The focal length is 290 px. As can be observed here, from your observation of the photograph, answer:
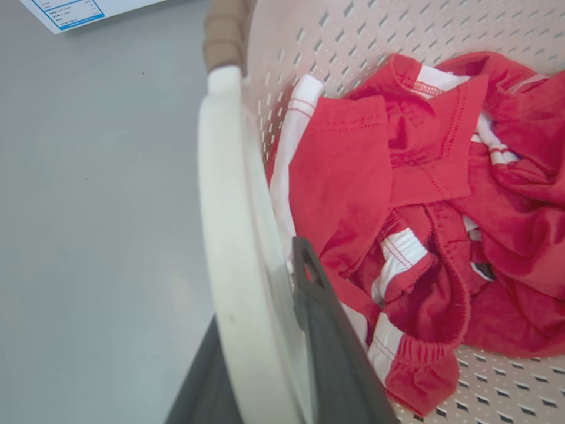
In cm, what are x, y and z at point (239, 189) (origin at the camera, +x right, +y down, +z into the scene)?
(-0.8, -0.4, 5.7)

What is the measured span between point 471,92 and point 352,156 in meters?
0.09

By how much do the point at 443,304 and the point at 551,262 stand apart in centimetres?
6.5

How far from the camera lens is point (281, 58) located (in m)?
0.12

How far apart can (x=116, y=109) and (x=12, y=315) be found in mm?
171

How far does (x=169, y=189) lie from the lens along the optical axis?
0.22 meters

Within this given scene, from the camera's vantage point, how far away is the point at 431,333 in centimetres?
16.7

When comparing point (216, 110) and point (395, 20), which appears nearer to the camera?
point (216, 110)

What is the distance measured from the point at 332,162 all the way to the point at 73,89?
0.21m

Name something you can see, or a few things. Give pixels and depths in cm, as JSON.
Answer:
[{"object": "laundry basket", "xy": [438, 23], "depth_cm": 15.8}]

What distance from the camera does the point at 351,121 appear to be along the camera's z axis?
168mm

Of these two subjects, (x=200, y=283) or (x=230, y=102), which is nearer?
(x=230, y=102)

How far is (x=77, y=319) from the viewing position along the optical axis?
210 mm

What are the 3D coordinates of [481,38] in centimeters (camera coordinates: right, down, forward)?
(12.9, -11.3, 18.0)

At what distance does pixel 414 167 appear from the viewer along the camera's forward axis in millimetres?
174

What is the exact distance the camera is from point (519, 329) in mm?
186

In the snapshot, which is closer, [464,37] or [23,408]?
[464,37]

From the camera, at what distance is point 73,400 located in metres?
0.21
